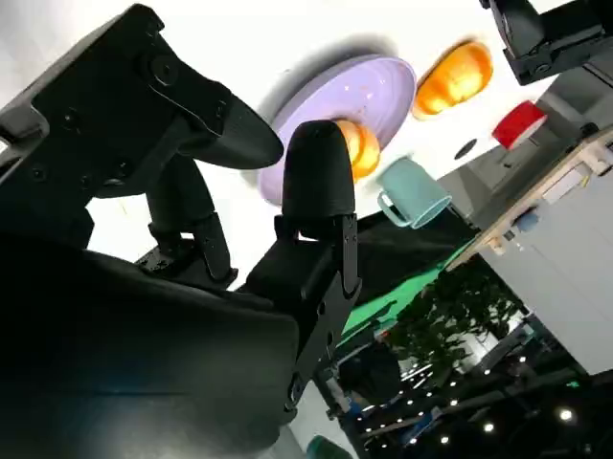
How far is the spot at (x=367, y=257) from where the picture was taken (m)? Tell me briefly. 1.12 meters or so.
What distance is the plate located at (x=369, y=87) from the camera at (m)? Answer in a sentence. The depth is 0.38 meters.
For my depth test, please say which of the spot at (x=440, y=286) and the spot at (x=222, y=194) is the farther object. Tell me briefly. the spot at (x=440, y=286)
